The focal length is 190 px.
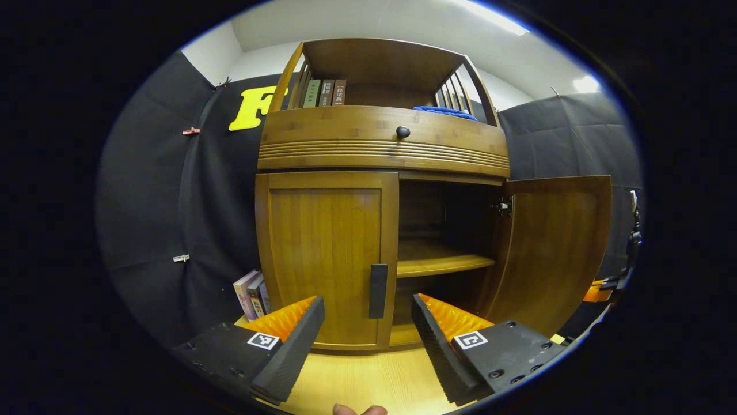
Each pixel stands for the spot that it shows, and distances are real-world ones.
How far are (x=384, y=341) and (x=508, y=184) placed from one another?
527 millimetres

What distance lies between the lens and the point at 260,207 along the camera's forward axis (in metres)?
0.306

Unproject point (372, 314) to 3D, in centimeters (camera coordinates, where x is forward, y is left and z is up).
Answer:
(31.7, -0.9, -23.9)

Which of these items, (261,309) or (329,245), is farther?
(261,309)

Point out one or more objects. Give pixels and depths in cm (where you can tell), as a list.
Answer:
- inner shelf (440, 262): 40.1 cm
- round knob (403, 132): 30.8 cm
- light wooden floor (368, 381)
- blue cloth (445, 110): 41.8 cm
- wooden shoe cabinet (380, 153): 32.4 cm
- dark vertical handle (377, 291): 31.5 cm

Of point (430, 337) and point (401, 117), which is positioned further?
point (401, 117)

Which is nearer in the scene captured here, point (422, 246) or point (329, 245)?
point (329, 245)

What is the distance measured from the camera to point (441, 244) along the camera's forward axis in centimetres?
57.3

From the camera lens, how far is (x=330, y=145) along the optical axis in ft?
1.038

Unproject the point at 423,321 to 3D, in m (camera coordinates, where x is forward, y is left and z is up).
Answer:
(0.102, -0.039, -0.088)

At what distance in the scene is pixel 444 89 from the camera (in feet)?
2.064

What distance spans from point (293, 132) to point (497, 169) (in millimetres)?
447

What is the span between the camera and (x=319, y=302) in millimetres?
133

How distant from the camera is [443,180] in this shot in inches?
13.51

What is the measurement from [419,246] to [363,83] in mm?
838

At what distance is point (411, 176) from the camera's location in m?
0.338

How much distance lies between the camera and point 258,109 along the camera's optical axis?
66.9 cm

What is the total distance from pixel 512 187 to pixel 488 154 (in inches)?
4.01
